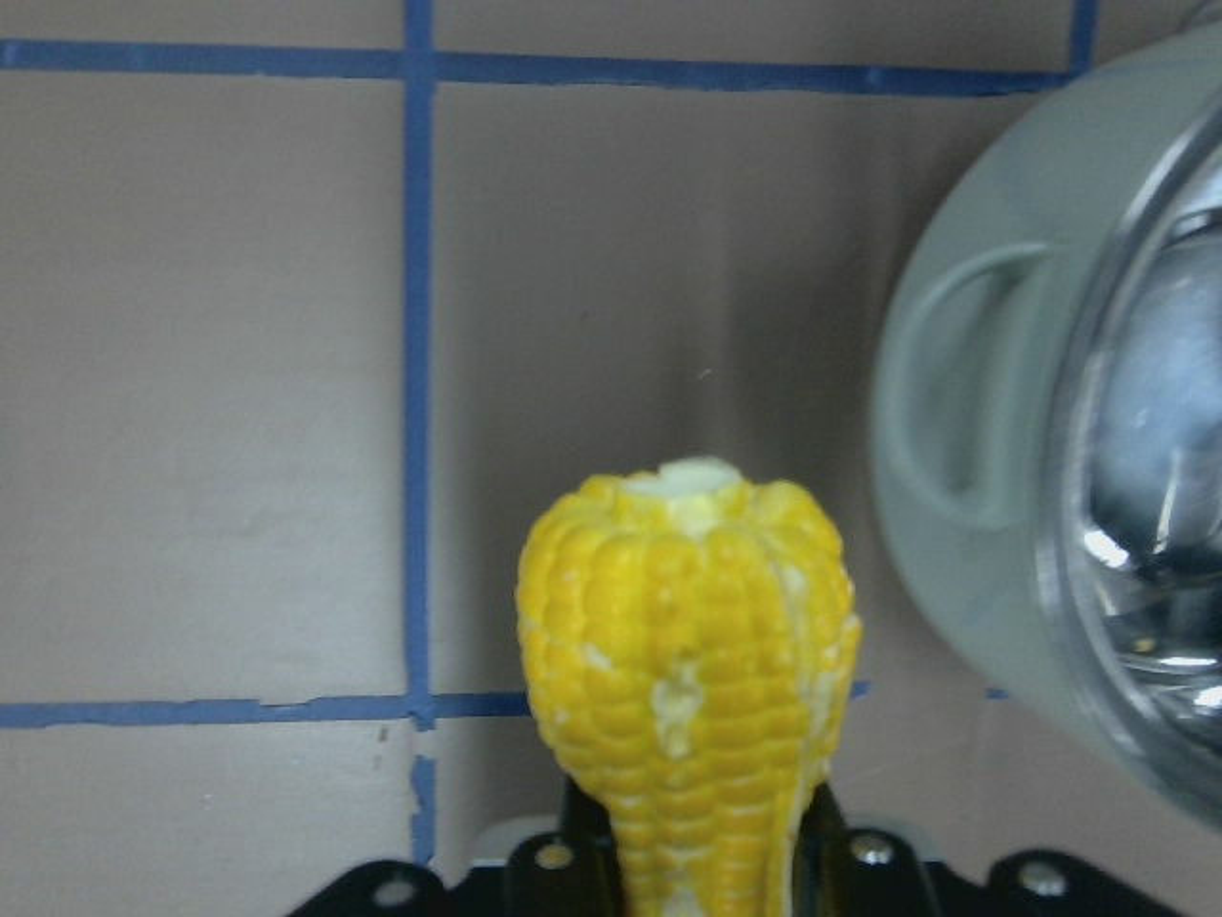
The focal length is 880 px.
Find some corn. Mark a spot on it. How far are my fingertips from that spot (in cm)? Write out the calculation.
Where the fingertips would meet: at (684, 778), depth ≈ 16.0 cm
Corn: at (690, 629), depth ≈ 12.8 cm
Ahead = object depth - fingertip depth = 12.8 - 16.0 = -3.2 cm
Right of the fingertips ≈ -0.2 cm
Down from the fingertips ≈ -3.3 cm
Distance = sqrt(ahead^2 + right^2 + down^2) = sqrt((-3.2)^2 + (-0.2)^2 + (-3.3)^2) = 4.6 cm
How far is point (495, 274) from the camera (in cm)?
34.1
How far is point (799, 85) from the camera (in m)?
0.34
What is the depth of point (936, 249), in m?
0.28
